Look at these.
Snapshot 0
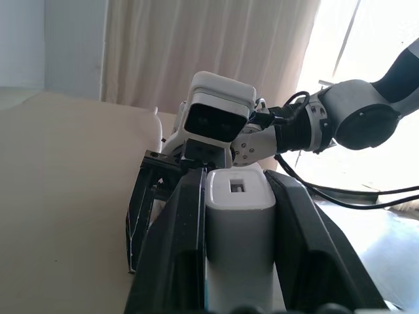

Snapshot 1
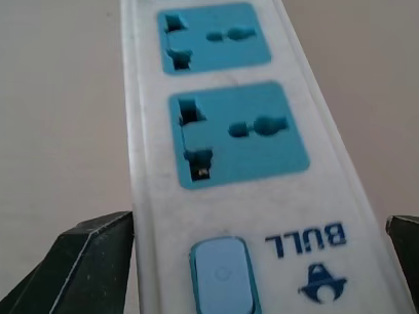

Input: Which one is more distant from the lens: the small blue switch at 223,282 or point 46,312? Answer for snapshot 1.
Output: The small blue switch at 223,282
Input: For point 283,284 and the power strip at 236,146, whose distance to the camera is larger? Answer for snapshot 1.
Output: The power strip at 236,146
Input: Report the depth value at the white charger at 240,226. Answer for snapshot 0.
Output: 7.5 cm
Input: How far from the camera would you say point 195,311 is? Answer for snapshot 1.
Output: 8.0 cm
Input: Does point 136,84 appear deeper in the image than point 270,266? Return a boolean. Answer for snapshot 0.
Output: True
